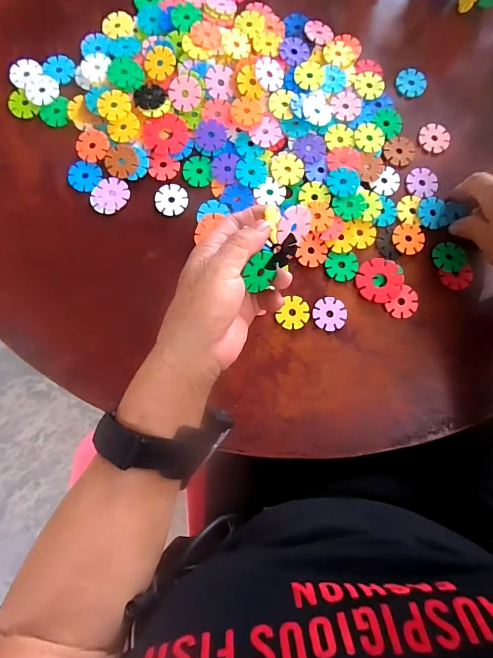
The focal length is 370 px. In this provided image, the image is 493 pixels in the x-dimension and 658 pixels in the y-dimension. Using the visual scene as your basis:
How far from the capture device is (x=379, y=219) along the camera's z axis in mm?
365

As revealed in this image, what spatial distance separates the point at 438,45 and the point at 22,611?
2.039ft

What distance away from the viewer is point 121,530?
0.23m

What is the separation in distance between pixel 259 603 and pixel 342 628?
0.150ft

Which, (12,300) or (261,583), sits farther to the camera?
(12,300)

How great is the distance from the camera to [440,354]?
1.153 feet

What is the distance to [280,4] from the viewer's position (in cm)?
39.9

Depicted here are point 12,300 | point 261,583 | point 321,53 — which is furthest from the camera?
point 321,53

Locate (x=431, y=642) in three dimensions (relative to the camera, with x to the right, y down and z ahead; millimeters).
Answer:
(89, 151, 178)

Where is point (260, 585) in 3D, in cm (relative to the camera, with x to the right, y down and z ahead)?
(0.8, 15.2, 21.8)

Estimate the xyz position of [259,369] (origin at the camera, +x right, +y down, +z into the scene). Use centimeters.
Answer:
(1.2, 3.7, 34.1)

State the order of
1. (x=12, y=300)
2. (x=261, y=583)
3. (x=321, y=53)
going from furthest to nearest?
(x=321, y=53), (x=12, y=300), (x=261, y=583)

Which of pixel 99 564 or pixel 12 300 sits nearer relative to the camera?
pixel 99 564

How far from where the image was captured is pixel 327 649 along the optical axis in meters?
0.18

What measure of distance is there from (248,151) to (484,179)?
0.21 m

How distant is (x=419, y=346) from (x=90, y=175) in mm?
358

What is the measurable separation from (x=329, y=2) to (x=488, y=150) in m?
0.24

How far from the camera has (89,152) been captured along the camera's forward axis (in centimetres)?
36.0

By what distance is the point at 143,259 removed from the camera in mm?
354

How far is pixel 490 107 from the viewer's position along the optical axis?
39.0 centimetres

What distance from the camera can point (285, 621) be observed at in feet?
0.64

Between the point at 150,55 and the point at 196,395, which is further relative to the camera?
the point at 150,55

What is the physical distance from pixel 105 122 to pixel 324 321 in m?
0.29
